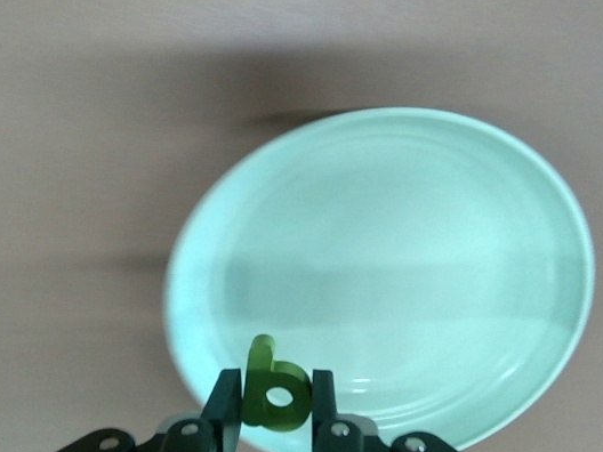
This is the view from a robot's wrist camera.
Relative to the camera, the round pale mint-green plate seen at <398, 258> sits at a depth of 9in.
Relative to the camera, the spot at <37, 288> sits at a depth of 9in.
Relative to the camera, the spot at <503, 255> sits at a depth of 8in.
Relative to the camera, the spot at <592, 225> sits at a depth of 8in.
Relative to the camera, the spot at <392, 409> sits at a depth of 10in.
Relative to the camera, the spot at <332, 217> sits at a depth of 8in.
